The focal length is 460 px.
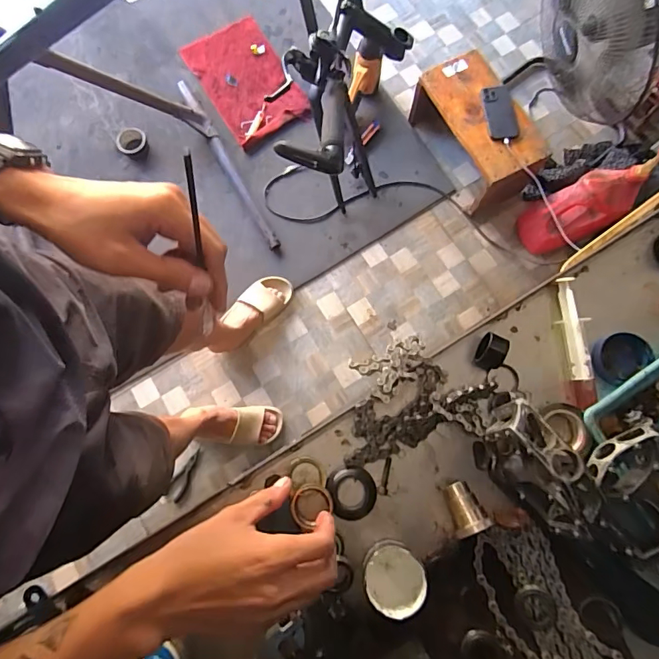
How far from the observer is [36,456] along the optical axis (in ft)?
1.217

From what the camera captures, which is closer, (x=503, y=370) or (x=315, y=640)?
(x=315, y=640)

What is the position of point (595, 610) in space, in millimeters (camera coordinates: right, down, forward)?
(244, 257, 456)

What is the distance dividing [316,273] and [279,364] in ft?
1.009

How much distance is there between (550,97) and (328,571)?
1.663m

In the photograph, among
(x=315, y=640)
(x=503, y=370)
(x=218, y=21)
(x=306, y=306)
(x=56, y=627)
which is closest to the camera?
(x=56, y=627)

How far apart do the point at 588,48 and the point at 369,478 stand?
4.253ft

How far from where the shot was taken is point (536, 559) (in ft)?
1.521

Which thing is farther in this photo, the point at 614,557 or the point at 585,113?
the point at 585,113

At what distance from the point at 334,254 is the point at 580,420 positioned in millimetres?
1047

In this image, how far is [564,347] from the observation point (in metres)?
0.500

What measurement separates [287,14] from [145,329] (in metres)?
1.448

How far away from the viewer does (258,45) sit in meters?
1.528

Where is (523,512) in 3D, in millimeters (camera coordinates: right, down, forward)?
(186, 174, 466)

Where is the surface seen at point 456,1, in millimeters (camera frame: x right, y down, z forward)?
(465, -1208, 1642)

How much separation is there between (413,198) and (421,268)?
0.766ft

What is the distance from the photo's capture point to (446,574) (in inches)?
18.33

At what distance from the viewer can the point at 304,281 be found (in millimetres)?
1439

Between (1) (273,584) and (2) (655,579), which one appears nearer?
(1) (273,584)

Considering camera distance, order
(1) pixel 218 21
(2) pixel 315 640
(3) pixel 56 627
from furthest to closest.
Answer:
(1) pixel 218 21, (2) pixel 315 640, (3) pixel 56 627

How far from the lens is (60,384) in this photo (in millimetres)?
413

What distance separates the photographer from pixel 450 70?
4.473ft

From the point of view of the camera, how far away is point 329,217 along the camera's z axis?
1.430 m
